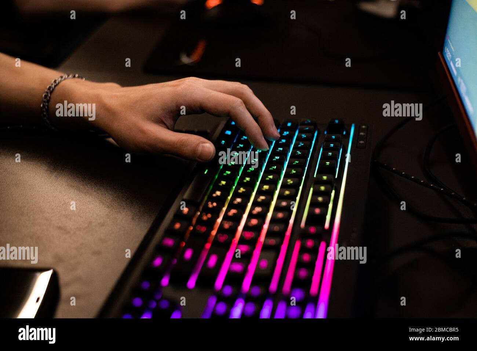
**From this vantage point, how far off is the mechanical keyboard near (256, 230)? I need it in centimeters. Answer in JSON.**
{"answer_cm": 51.5}

